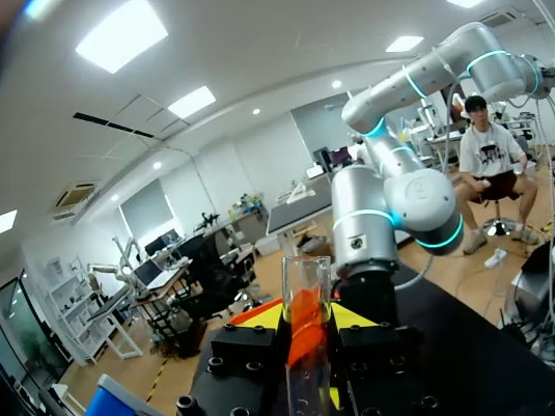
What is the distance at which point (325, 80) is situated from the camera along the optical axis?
3675mm

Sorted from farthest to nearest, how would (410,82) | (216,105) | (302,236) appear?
1. (216,105)
2. (302,236)
3. (410,82)

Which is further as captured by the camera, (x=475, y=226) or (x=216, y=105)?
(x=216, y=105)

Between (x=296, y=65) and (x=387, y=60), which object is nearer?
(x=296, y=65)

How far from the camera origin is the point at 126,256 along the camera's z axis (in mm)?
2453

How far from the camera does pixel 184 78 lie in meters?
2.032

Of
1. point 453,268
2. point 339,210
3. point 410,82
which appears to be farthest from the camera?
point 453,268

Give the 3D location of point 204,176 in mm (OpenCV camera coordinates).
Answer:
(-1711, -739, 4959)

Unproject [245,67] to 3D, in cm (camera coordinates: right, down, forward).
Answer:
(-47.6, -183.5, 245.6)

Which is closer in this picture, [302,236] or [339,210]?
[339,210]

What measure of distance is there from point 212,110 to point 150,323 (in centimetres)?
336.3

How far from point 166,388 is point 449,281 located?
2.568 metres

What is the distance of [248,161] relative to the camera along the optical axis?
4.967 metres

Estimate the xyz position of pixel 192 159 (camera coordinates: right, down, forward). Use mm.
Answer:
(-2041, -1170, 4906)

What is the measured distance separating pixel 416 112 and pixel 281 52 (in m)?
4.241

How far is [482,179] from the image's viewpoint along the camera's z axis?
1128 millimetres

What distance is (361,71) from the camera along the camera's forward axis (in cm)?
360.9

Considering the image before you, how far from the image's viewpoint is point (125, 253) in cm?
244.9

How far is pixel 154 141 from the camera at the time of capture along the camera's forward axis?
10.618 feet

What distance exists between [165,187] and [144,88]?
11.506ft

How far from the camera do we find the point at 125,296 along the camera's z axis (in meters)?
2.311

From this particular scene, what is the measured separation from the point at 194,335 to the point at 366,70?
531.0cm

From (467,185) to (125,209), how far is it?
6.668 meters
